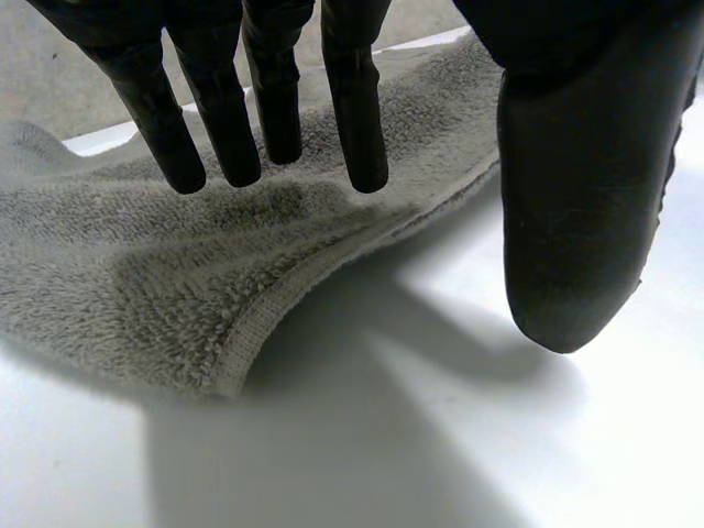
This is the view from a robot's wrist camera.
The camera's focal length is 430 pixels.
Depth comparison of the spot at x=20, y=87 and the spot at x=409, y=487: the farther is the spot at x=20, y=87.
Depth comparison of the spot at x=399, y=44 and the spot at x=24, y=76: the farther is the spot at x=399, y=44.
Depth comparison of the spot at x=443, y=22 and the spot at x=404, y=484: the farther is the spot at x=443, y=22.
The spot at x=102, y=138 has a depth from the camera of 56.9 cm.
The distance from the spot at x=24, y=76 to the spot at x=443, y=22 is 66.5 cm.
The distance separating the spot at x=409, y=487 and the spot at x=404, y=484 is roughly 0.2 cm.
